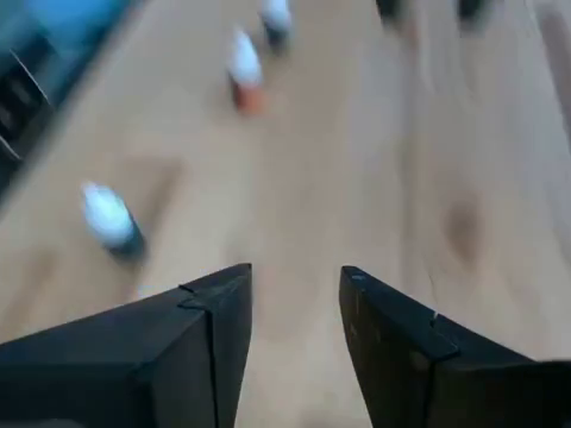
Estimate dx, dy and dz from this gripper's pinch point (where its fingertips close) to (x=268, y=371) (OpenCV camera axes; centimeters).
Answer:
(-1.2, 4.9, 5.7)

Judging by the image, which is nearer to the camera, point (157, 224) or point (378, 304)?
point (378, 304)

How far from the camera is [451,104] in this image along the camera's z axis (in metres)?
0.262

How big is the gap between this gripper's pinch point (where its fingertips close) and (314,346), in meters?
0.076

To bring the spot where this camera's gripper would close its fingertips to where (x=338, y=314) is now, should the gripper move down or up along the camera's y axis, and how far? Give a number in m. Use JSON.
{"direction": "down", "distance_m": 0.028}

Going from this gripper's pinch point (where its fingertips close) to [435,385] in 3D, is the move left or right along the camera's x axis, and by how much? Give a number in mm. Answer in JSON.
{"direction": "right", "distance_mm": 18}

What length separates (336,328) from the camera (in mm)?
178

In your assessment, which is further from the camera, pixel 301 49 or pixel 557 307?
pixel 301 49

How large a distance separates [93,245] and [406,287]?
16.3cm

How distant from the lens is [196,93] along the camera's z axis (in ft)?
0.886

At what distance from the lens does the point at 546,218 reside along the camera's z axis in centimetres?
21.2

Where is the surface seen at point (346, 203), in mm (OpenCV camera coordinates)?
(33, -6, 217)

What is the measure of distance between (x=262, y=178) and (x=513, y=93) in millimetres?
183

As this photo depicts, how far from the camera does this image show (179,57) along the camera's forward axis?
0.293 metres

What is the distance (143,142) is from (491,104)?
23.0cm

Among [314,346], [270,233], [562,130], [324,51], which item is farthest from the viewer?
[324,51]

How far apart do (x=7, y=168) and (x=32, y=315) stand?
104 mm

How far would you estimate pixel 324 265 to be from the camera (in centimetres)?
19.5

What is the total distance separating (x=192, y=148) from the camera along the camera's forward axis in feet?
0.790

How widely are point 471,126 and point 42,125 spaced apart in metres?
0.271

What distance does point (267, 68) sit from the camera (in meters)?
0.285

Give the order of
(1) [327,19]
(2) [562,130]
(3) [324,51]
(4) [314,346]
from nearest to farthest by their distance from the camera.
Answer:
(4) [314,346]
(2) [562,130]
(3) [324,51]
(1) [327,19]

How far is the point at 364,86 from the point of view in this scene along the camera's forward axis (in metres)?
0.273

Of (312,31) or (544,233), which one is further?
(312,31)

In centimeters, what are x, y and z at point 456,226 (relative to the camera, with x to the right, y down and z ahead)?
(9.0, 0.7, 20.9)

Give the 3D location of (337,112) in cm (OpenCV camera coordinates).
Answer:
(3.4, -6.7, 25.9)

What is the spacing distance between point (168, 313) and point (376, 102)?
0.766 feet
